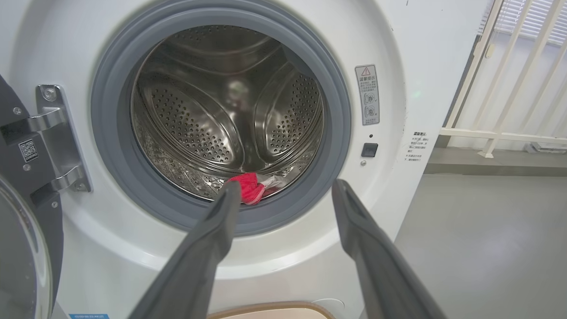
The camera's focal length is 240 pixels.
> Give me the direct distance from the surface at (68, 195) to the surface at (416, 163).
47.5 centimeters
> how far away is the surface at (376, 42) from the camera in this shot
26.7 centimeters
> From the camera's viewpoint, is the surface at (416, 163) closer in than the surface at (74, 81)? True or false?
false
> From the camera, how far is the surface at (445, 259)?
76.0 centimeters
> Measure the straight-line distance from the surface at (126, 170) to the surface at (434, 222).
103.5 centimeters
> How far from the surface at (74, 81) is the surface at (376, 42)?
33.6 centimeters
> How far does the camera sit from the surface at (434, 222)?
93.0 centimeters
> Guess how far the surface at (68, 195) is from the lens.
30.0 centimeters
